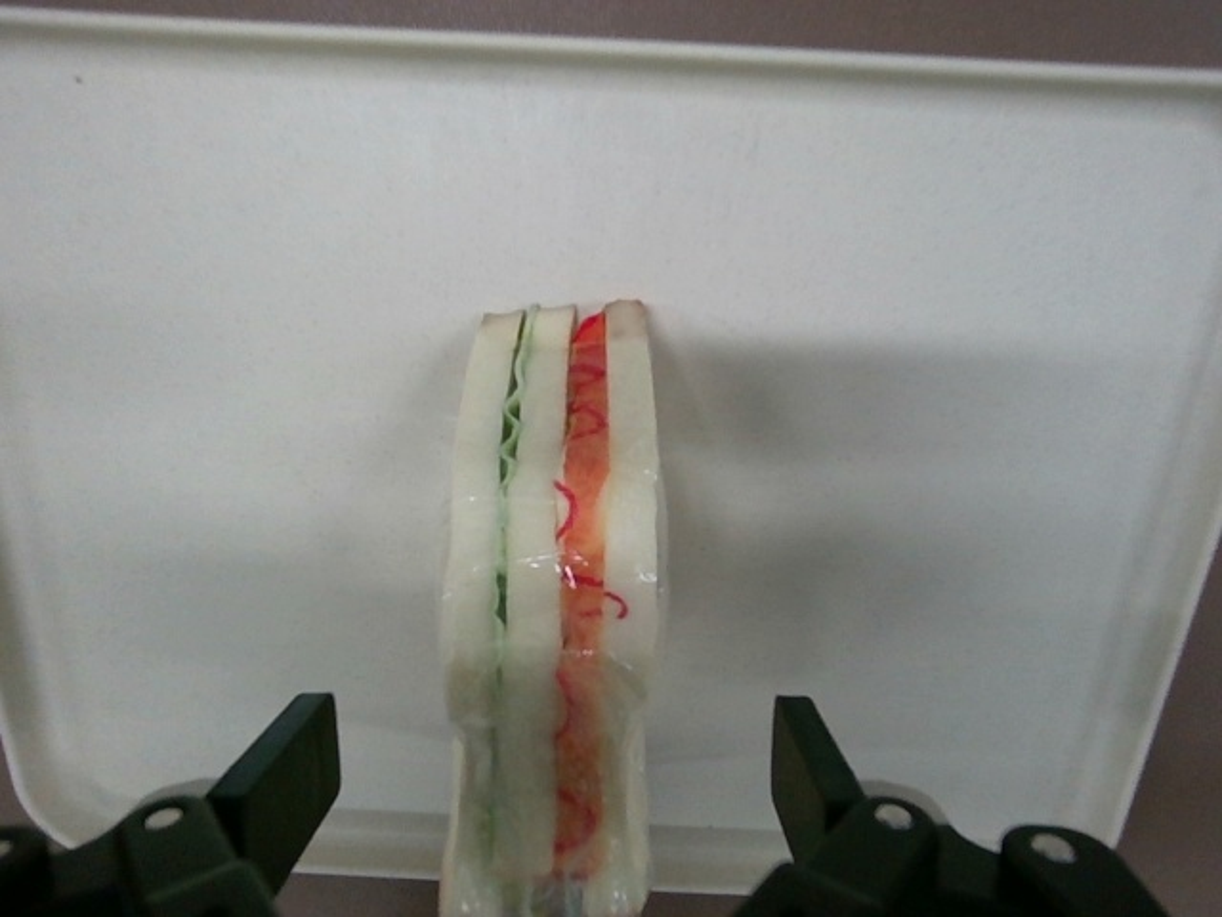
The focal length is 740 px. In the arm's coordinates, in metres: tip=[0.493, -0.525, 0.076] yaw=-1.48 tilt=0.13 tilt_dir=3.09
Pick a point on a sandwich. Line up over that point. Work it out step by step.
Sandwich: at (554, 516)
Spot straight below the gripper: (561, 705)
Gap right in the image ≈ -0.001 m
Gap up in the image ≈ 0.042 m
Image right, in the arm's axes = (cos(yaw), sin(yaw)) = (cos(-1.48), sin(-1.48)) = (0.091, -0.996)
Image up, in the arm's axes = (-sin(yaw), cos(yaw)) = (0.996, 0.091)
Move = gap right · image right + gap up · image up = -0.001 · (0.091, -0.996) + 0.042 · (0.996, 0.091) = (0.042, 0.005) m
Target = tip + move = (0.493, -0.525) + (0.042, 0.005) = (0.535, -0.520) m
Length of the move = √(0.042² + 0.005²) = 0.042 m
Already lined up (within 0.02 m)? 0.042 ≥ 0.02, so no
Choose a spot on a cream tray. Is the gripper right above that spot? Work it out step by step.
Cream tray: at (915, 384)
Spot straight below the gripper: (561, 705)
Gap right in the image ≈ 0.099 m
Gap up in the image ≈ 0.058 m
Image right, in the arm's axes = (cos(yaw), sin(yaw)) = (cos(-1.48), sin(-1.48)) = (0.091, -0.996)
Image up, in the arm's axes = (-sin(yaw), cos(yaw)) = (0.996, 0.091)
Move = gap right · image right + gap up · image up = 0.099 · (0.091, -0.996) + 0.058 · (0.996, 0.091) = (0.067, -0.093) m
Target = tip + move = (0.493, -0.525) + (0.067, -0.093) = (0.560, -0.618) m
Length of the move = √(0.067² + (-0.093)²) = 0.115 m
Lined up (within 0.02 m)? 0.115 ≥ 0.02, so no
